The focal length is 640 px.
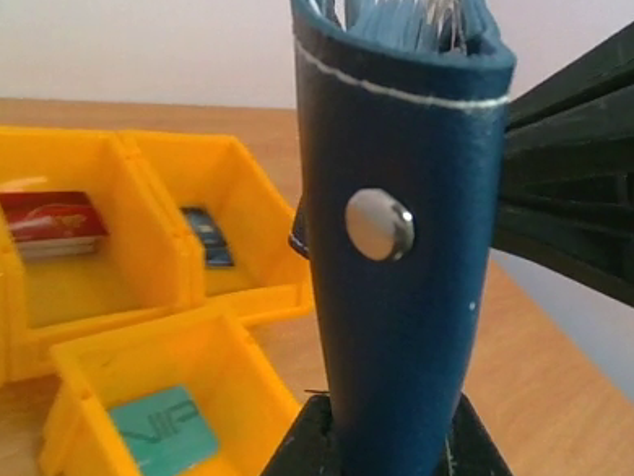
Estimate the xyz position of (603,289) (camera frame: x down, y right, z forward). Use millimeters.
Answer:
(13, 72, 154)

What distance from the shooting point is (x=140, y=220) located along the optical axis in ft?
1.604

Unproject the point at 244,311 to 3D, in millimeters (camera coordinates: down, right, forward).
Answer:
(55, -54, 500)

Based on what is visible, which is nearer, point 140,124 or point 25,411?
point 25,411

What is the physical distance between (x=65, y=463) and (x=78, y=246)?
18.3 centimetres

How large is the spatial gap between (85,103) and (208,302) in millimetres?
320

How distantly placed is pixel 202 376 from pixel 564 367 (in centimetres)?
45.5

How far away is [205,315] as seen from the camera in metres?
0.426

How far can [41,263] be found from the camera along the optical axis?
0.496 metres

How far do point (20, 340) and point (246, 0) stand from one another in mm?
466

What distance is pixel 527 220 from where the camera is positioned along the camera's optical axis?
0.162m

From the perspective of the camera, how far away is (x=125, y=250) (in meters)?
0.509

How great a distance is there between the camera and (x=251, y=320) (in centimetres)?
50.6

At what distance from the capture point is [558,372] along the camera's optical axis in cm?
70.7

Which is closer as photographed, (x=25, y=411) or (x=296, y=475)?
(x=296, y=475)

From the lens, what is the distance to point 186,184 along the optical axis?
1.969ft

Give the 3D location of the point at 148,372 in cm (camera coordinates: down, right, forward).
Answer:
(8.7, -10.8, 43.0)

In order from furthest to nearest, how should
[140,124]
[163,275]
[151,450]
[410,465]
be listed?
[140,124]
[163,275]
[151,450]
[410,465]

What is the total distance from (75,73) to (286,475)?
0.659 meters

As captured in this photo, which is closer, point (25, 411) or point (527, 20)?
point (25, 411)

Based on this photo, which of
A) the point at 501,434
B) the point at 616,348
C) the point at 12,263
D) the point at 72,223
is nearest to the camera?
the point at 12,263

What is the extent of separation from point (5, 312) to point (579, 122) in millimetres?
348

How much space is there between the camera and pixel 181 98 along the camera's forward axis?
0.759 m
